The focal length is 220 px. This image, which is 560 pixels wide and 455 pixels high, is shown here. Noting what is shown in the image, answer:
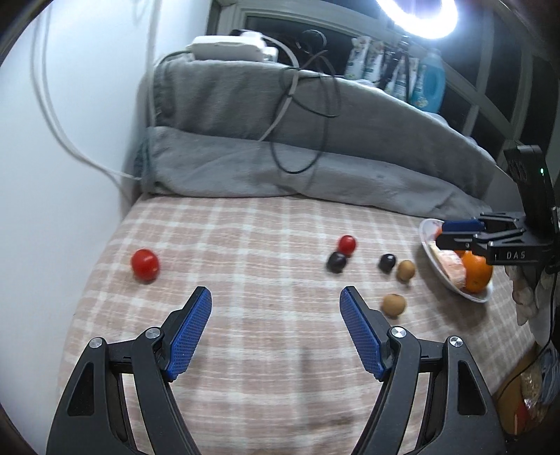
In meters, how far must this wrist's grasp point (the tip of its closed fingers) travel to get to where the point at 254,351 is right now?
0.075

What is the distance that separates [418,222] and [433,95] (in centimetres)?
55.9

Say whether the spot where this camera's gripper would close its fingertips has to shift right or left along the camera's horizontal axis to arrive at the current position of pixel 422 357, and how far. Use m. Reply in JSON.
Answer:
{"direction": "right", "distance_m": 0.057}

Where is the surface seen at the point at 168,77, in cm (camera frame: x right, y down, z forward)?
(-16.7, -24.2, 23.9)

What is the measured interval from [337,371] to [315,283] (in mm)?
99

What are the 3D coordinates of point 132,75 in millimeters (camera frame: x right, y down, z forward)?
(-210, -229, 197)

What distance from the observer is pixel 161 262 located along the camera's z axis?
21.4 centimetres

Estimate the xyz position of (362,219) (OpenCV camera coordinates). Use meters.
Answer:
(0.142, -0.021, 0.334)

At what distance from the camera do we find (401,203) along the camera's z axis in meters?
0.364

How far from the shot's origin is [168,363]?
2.34 inches

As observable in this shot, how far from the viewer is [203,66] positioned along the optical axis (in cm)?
24.4

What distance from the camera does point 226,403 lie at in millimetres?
123

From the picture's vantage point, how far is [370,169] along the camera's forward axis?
33.9 cm

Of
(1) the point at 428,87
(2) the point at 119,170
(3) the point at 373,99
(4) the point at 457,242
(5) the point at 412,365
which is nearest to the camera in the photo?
(5) the point at 412,365

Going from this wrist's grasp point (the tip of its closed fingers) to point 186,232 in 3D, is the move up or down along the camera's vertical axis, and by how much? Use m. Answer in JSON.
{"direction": "up", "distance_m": 0.035}

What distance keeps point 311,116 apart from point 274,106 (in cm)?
6.2

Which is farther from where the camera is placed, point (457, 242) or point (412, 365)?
point (457, 242)

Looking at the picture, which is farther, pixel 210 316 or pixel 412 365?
pixel 210 316

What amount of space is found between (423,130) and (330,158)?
0.216 meters

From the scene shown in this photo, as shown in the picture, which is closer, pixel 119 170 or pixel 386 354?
pixel 386 354

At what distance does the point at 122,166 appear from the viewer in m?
0.250

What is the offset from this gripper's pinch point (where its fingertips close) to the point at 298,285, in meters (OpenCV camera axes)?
(0.024, 0.021, 0.092)

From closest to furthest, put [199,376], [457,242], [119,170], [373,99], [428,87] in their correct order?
[199,376]
[457,242]
[119,170]
[373,99]
[428,87]

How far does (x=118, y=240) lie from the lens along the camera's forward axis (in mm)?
223

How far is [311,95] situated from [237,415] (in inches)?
15.72

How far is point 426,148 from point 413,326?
0.351 metres

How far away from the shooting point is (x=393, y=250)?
28.9 cm
